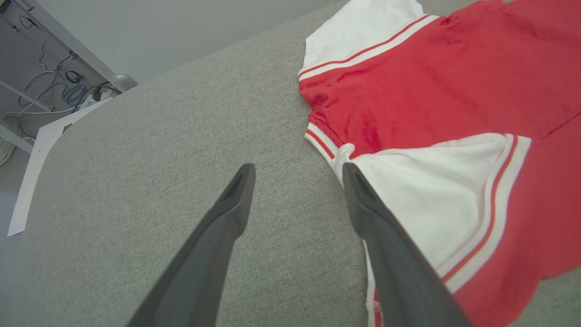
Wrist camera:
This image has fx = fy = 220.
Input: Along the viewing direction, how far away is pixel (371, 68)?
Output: The camera depth at pixel (371, 68) is 227 mm.
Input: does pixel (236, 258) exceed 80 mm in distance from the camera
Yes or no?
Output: Yes.
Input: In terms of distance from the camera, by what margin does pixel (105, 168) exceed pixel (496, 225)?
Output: The depth offset of pixel (105, 168) relative to pixel (496, 225) is 104 mm.
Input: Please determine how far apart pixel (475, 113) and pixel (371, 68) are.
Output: Pixel (475, 113) and pixel (371, 68) are 101 mm apart.
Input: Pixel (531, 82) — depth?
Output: The distance from the camera to pixel (531, 82) is 189 mm.
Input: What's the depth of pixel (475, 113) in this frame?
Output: The distance between the lens and pixel (475, 113) is 186 mm.
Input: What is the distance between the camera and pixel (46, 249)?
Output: Along the camera's viewing axis, pixel (46, 249) is 212 mm out.
